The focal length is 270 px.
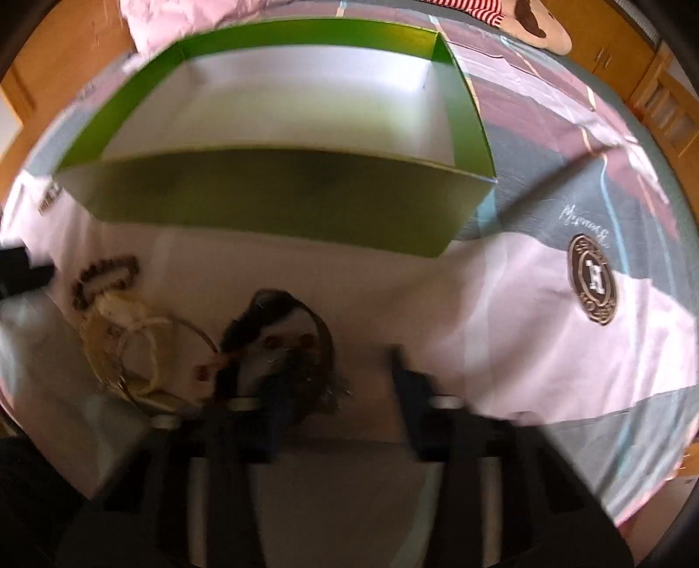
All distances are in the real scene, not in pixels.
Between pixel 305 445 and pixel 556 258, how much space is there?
0.215m

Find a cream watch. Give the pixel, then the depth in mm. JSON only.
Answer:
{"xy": [127, 344], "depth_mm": 129}

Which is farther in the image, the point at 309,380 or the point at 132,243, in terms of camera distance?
the point at 132,243

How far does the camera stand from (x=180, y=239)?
0.154m

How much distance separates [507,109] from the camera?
224mm

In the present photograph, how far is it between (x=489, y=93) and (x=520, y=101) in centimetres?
5.6

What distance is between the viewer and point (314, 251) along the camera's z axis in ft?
0.503

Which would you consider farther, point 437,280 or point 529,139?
point 529,139

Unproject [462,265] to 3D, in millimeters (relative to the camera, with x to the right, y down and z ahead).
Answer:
(69, -11, 147)

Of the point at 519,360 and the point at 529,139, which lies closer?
the point at 519,360

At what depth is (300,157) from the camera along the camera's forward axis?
0.302 ft

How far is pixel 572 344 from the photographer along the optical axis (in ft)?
0.453

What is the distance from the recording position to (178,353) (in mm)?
131

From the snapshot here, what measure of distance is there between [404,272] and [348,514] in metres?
0.142

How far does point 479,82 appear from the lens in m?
0.242

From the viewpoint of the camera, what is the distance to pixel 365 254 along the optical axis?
154mm

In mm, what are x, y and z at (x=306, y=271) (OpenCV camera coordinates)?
(-22, -8, 150)

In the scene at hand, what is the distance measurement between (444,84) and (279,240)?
16.8 centimetres

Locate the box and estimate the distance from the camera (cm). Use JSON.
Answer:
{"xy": [279, 205], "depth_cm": 12.5}
